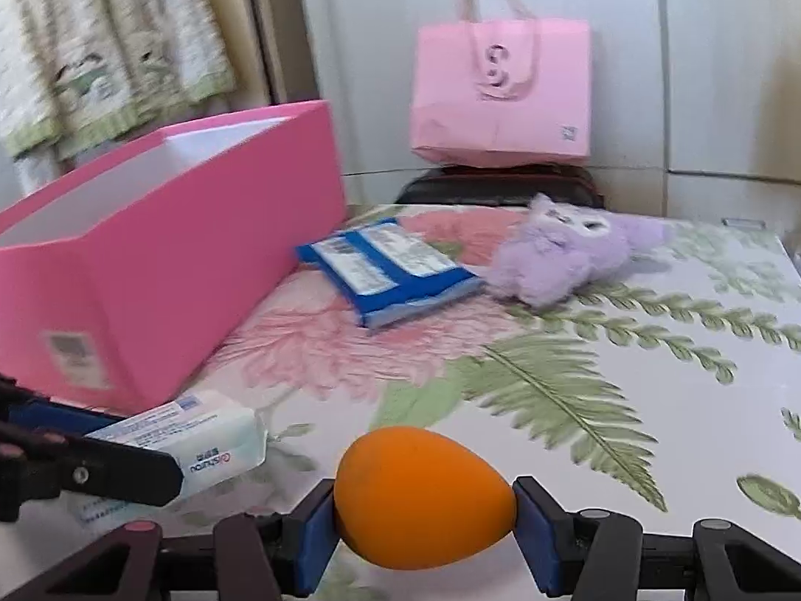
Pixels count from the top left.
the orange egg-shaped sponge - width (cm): 4.3
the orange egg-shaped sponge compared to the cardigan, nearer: orange egg-shaped sponge
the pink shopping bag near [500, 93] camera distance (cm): 85.3
